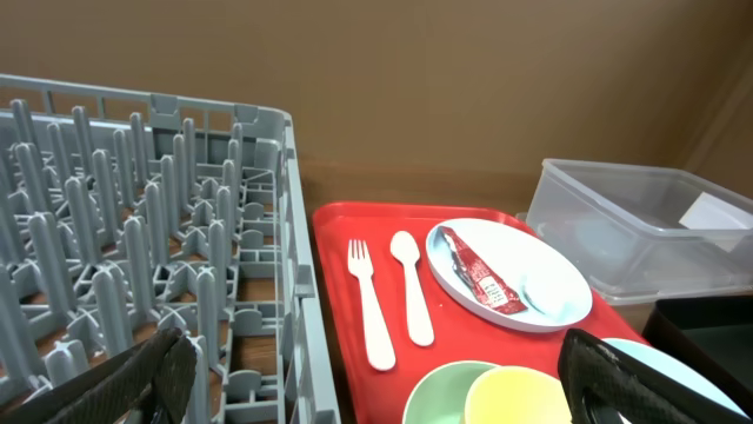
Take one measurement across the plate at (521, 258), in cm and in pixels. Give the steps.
Actual size ≈ 17.9 cm
Edge pixels: (426, 240), (587, 313)
Size in the image = √((587 − 426)² + (313 − 240)²) = 177 px
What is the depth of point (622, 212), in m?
0.412
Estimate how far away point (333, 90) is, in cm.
58.0
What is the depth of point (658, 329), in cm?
36.4
